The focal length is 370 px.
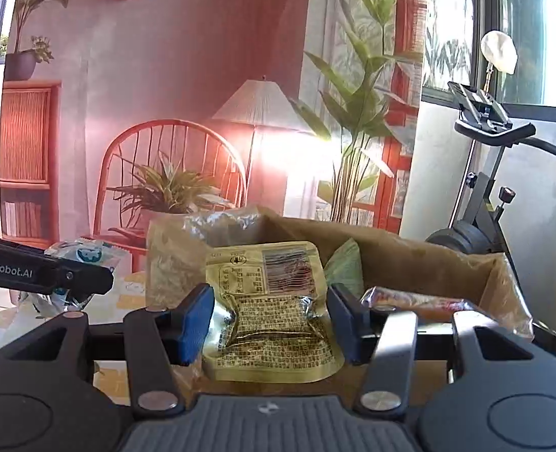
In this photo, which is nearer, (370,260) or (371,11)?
(370,260)

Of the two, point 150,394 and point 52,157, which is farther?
point 52,157

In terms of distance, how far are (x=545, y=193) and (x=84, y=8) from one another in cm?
158.7

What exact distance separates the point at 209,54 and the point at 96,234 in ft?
1.898

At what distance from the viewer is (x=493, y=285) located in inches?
12.66

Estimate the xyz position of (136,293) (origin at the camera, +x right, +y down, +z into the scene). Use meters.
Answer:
(-0.257, 0.125, 0.653)

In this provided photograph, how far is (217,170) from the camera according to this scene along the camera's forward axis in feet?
3.251

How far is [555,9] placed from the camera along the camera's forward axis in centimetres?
108.4

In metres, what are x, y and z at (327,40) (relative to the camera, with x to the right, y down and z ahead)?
(0.139, -0.503, 0.945)

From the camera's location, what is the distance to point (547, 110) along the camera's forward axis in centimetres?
116.8

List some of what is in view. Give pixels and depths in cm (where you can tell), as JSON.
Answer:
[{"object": "orange wrapper", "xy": [413, 301]}, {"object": "green packet", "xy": [347, 264], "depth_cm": 39.5}, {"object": "gold vacuum-sealed packet", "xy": [271, 311], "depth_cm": 14.1}]

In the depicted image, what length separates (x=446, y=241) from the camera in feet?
4.146

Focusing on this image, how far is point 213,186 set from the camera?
39.44 inches

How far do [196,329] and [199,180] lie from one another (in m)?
0.915

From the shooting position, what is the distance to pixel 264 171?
1.020m

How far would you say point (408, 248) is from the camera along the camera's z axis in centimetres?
38.1

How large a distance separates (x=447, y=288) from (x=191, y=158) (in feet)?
2.513

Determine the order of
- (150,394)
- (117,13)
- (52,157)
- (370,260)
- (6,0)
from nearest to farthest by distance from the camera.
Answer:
(150,394)
(370,260)
(117,13)
(52,157)
(6,0)
